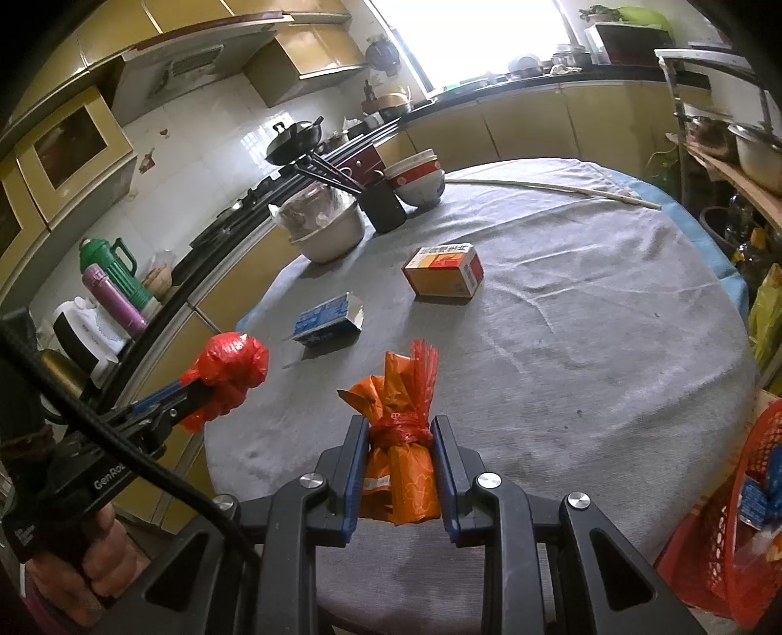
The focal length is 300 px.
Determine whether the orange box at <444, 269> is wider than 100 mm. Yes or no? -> No.
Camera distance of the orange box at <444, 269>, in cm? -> 32.7 cm.
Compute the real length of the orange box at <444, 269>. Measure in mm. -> 97 mm.
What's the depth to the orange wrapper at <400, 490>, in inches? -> 3.5 in.
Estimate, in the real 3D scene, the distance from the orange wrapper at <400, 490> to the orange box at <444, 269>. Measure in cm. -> 27.6 cm.
